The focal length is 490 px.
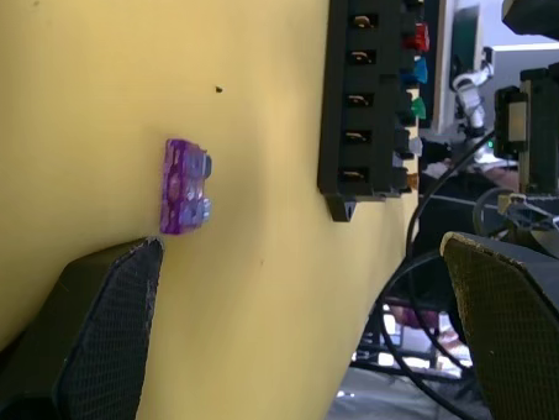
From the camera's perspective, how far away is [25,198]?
0.068 metres

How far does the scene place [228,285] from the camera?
12.7 centimetres

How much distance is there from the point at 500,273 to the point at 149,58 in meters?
0.074

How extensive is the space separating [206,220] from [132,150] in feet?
0.082

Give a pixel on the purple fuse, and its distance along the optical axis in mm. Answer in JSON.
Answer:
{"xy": [186, 188], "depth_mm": 101}

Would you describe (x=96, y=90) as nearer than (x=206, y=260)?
Yes

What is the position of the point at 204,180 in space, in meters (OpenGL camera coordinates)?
(-0.017, 0.006, -0.108)

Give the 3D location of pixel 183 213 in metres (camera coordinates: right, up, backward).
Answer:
(-0.020, -0.001, -0.101)

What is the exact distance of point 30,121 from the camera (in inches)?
2.72

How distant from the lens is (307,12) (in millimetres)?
182

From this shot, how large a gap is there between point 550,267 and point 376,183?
0.123 metres

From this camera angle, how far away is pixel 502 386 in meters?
0.081

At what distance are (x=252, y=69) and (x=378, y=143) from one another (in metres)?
0.078

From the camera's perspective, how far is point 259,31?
13.8 cm

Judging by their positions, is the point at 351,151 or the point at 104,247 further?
the point at 351,151

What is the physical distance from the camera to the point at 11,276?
0.067 m

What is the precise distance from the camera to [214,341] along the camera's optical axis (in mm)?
119

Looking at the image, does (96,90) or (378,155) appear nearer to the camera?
(96,90)
